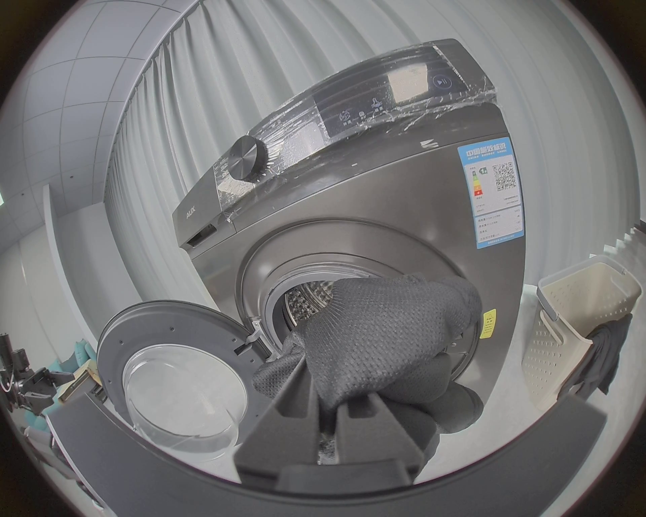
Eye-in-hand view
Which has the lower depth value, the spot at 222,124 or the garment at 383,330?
the garment at 383,330
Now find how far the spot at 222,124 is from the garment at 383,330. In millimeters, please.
1136 millimeters
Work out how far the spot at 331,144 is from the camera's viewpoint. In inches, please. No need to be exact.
6 inches
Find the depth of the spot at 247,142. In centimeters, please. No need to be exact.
19 centimeters
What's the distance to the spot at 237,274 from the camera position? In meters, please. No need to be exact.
0.32 meters
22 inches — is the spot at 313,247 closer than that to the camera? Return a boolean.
true
